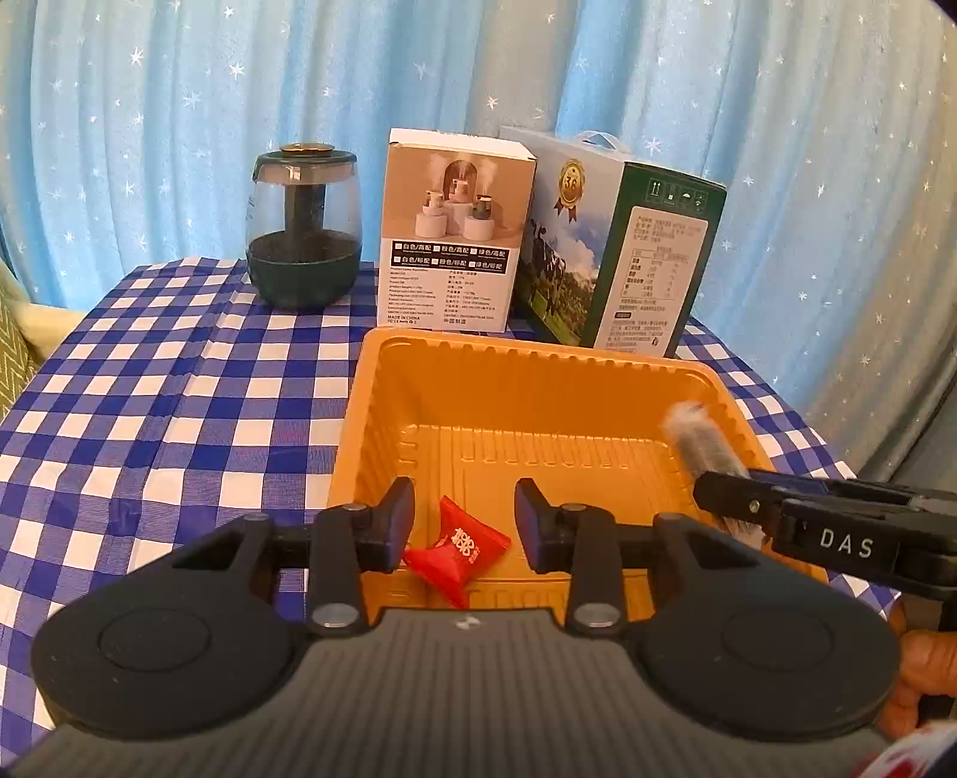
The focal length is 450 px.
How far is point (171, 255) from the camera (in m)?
0.727
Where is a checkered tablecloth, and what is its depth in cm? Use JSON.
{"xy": [179, 407], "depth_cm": 29.5}
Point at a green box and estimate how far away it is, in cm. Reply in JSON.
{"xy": [622, 257], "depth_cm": 34.7}
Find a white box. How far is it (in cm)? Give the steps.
Position in the image: (454, 239)
Edge pixels: (382, 226), (522, 239)
Span in the image = √((522 - 382)² + (239 - 226)²) = 141 px
True span ≈ 13.0 cm
Depth = focal length · true span / span in the image = 450 · 13.0 / 141 = 41.5 cm
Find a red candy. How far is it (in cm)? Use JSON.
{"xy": [457, 548], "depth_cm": 21.6}
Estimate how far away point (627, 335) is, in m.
0.399
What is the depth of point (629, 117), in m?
0.540
